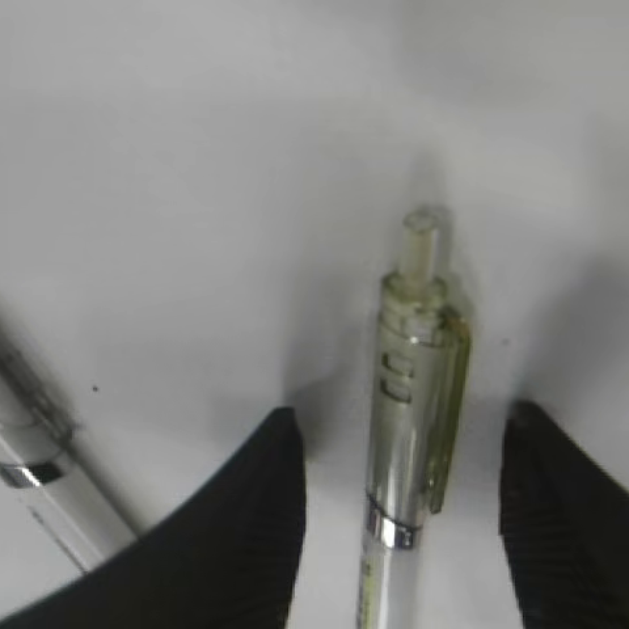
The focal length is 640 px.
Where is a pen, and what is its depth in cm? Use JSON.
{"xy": [423, 340], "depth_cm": 10.3}
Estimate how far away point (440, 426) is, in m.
0.11
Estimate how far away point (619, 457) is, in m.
0.12
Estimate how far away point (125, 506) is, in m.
0.13
